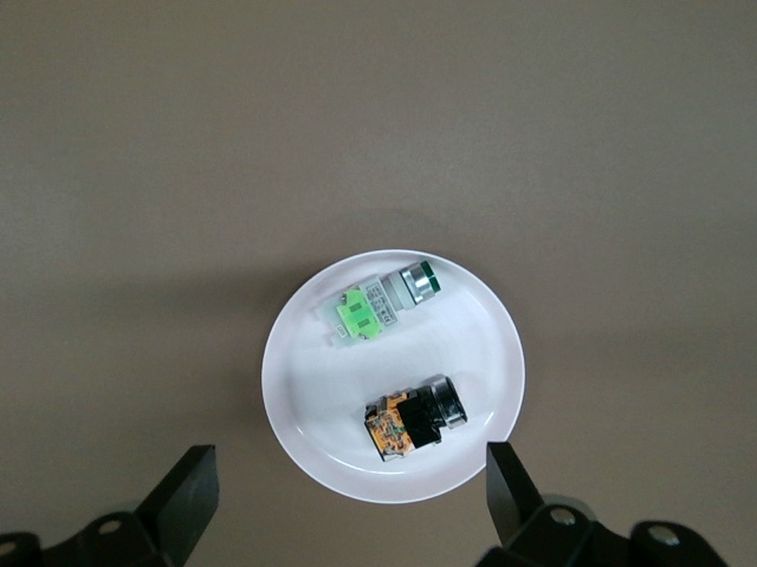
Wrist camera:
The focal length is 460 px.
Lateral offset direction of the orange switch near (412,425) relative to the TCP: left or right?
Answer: Right.
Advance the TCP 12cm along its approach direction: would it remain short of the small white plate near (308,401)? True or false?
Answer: True.
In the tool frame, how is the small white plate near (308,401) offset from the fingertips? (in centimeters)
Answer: Left 4.1cm, down 4.5cm, forward 16.9cm.
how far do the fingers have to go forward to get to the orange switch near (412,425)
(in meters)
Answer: Approx. 0.142m.
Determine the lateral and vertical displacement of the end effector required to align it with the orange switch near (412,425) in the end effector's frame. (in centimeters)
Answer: Right 3.3cm, down 5.3cm.
